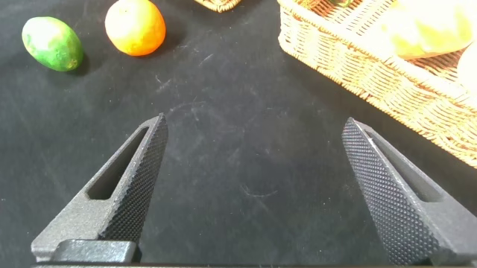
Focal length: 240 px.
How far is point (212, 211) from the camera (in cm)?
24.4
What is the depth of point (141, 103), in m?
0.307
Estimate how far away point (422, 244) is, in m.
0.071
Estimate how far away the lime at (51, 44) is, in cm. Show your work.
True span ≈ 6.3 cm
Endpoints: (38, 62), (67, 24)
Apparent span = √((67 − 38)² + (62 − 24)²) = 48 px
Depth = focal length × true span ÷ apparent span = 240 × 6.3 ÷ 48 = 31.5 cm
